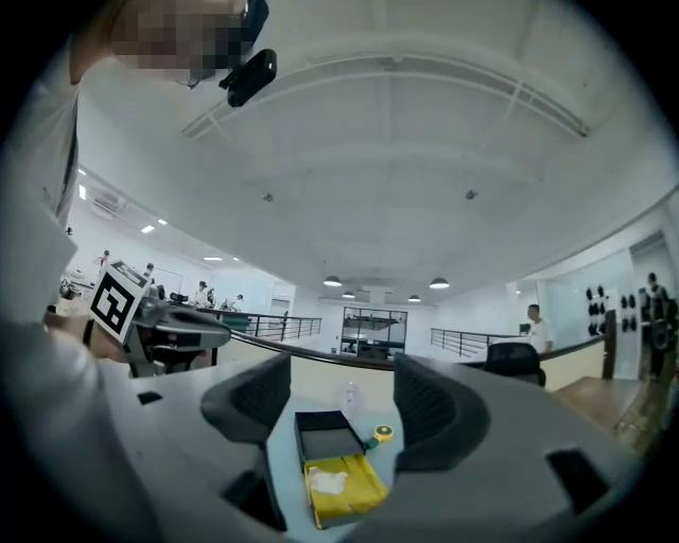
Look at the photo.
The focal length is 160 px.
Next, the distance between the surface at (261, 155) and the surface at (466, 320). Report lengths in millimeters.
6964 millimeters or so.

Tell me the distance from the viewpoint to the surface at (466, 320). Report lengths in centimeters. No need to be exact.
Somewhere near 445 centimeters.

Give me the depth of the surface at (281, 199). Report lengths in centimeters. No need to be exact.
Approximately 327 centimeters.

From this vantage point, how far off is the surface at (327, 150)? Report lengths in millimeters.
I'd estimate 2118 millimeters.

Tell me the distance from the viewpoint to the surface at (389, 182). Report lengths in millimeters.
Roughly 2615 millimeters from the viewpoint.

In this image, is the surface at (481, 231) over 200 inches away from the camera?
no

